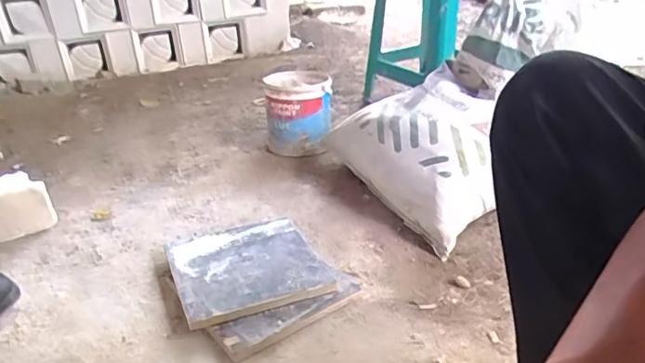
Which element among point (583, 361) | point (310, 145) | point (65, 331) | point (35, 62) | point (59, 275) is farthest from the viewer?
point (35, 62)

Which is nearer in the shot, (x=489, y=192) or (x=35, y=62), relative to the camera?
(x=489, y=192)

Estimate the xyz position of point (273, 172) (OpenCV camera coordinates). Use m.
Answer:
(-0.123, -0.022, 1.330)

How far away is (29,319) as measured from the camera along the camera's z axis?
825mm

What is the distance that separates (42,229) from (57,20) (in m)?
1.038

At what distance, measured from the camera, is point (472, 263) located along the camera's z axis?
3.204ft

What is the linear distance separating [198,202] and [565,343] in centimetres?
94.3

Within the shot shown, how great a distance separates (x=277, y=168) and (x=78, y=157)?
51.7cm

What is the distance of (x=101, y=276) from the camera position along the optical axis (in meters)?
0.934

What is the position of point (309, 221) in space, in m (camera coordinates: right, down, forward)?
(-0.028, 0.084, 1.094)

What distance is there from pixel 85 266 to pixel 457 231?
2.275ft

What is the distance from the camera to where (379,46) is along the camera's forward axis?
6.025 feet

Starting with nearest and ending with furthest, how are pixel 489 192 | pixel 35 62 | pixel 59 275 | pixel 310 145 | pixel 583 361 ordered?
pixel 583 361 → pixel 59 275 → pixel 489 192 → pixel 310 145 → pixel 35 62

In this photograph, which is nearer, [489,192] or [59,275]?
[59,275]

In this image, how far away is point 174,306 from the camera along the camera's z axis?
876mm

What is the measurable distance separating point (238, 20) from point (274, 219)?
1.606 meters

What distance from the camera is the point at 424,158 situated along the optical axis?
3.410 ft

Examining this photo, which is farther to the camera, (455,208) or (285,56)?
(285,56)

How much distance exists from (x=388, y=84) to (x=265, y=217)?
3.365 ft

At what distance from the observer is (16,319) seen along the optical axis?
0.823 meters

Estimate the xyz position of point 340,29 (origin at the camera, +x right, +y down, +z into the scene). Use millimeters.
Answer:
(98, -820, 2854)

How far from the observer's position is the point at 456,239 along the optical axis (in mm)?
1011

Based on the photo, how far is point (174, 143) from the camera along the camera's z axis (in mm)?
1461
